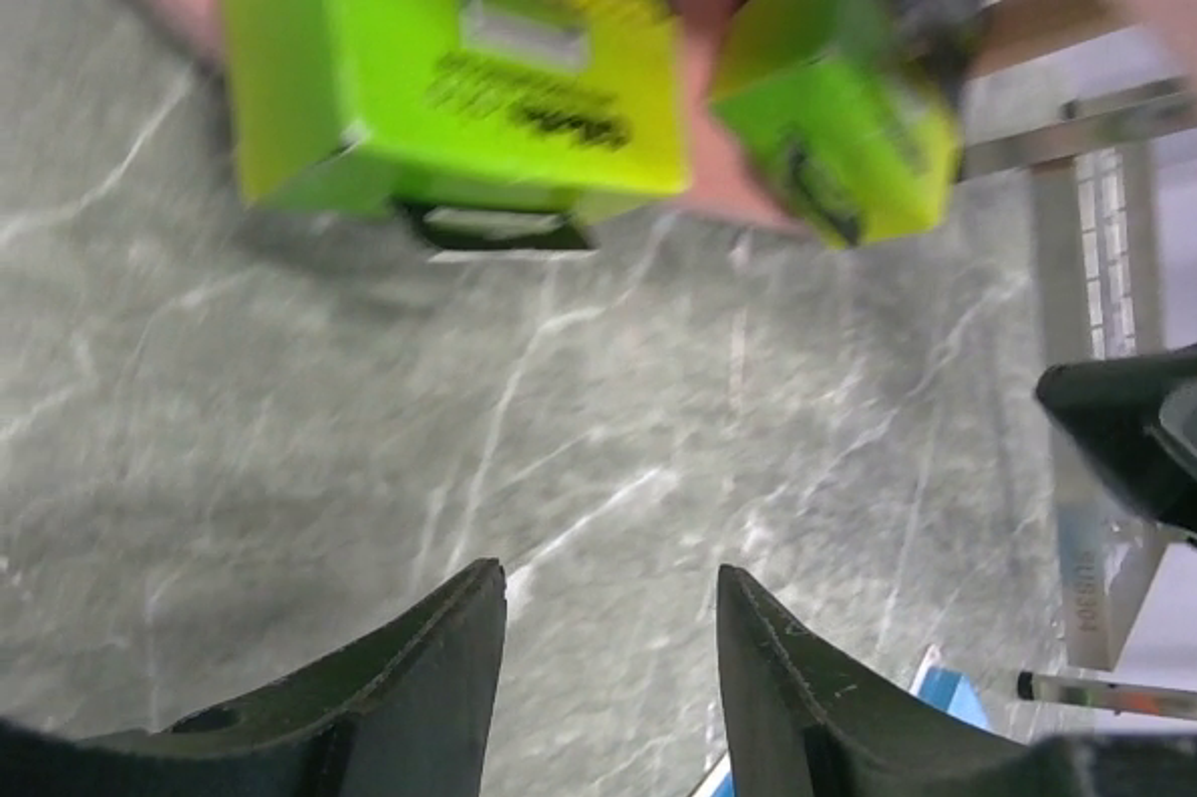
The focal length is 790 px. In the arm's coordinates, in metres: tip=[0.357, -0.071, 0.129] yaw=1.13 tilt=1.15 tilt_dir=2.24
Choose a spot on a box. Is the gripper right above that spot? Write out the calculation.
Box: at (507, 121)
Going straight down, the gripper lands at: (344, 565)
Error right in the picture ≈ -0.006 m, after correcting for the viewing angle (in raw pixels, the point is right of the landing spot)
Error up in the picture ≈ 0.100 m
Picture right, in the arm's axes = (cos(yaw), sin(yaw)) = (cos(1.13), sin(1.13)) = (0.427, 0.904)
Picture up, in the arm's axes = (-sin(yaw), cos(yaw)) = (-0.904, 0.427)
Move = error right * picture right + error up * picture up = -0.006 * (0.427, 0.904) + 0.100 * (-0.904, 0.427) = (-0.093, 0.037) m
Target = tip + move = (0.357, -0.071) + (-0.093, 0.037) = (0.264, -0.034) m
Distance to move = sqrt((-0.093)^2 + 0.037^2) = 0.100 m
Lined up (within 0.02 m)? 0.100 >= 0.02, so no
